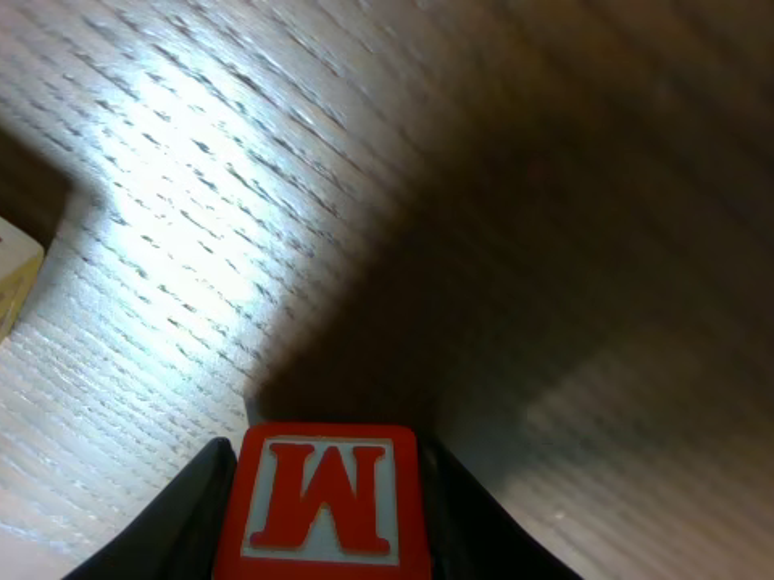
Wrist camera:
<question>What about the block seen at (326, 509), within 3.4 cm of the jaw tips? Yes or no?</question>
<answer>Yes</answer>
